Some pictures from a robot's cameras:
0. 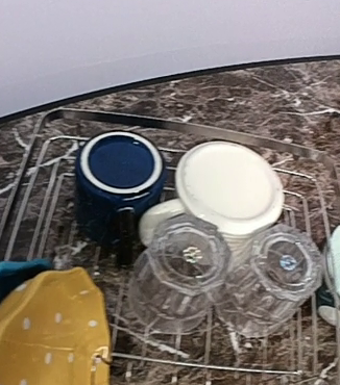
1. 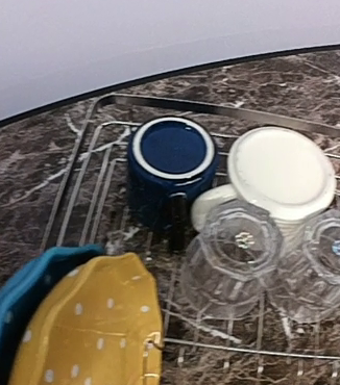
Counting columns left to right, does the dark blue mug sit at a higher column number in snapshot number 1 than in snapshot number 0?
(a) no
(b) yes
b
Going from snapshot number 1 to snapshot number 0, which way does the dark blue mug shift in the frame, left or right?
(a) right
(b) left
b
